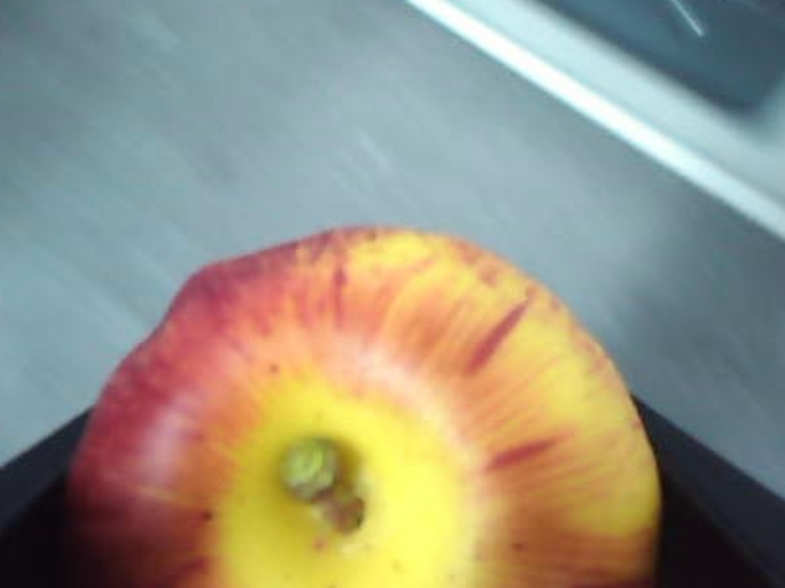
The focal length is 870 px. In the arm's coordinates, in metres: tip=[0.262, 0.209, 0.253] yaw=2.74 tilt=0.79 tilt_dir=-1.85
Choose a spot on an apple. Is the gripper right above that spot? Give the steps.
Apple: pixel (362, 459)
Spot straight below the gripper: (364, 425)
Gap right in the image ≈ 0.004 m
Gap up in the image ≈ -0.009 m
Image right, in the arm's axes = (cos(yaw), sin(yaw)) = (cos(2.74), sin(2.74)) = (-0.920, 0.391)
Image up, in the arm's axes = (-sin(yaw), cos(yaw)) = (-0.391, -0.920)
Move = gap right × image right + gap up × image up = 0.004 × (-0.920, 0.391) + (-0.009) × (-0.391, -0.920) = (0.000, 0.010) m
Goal = tip + move = (0.262, 0.209) + (0.000, 0.010) = (0.262, 0.219) m
Length of the move = √(0.000² + 0.010²) = 0.010 m
Lined up (within 0.02 m)? 0.010 < 0.02, so yes
